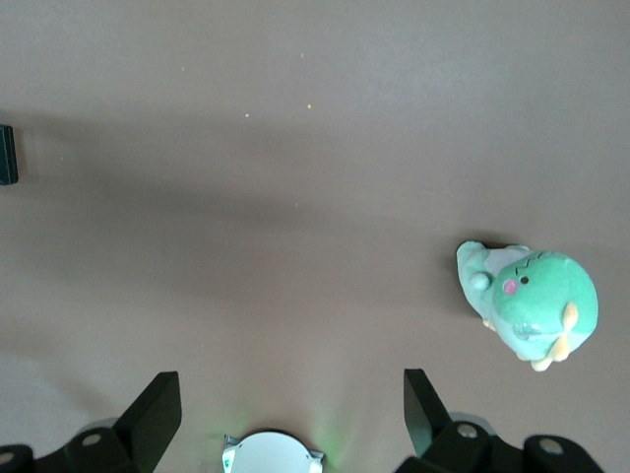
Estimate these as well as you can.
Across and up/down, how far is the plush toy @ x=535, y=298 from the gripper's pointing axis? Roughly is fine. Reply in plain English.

You'd move 239 mm to the right and 29 mm down.

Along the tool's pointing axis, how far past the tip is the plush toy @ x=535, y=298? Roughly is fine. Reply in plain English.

About 225 mm.

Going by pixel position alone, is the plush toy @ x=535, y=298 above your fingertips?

Yes.

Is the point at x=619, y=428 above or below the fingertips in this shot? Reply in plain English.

The point at x=619, y=428 appears below the fingertips in the shot.

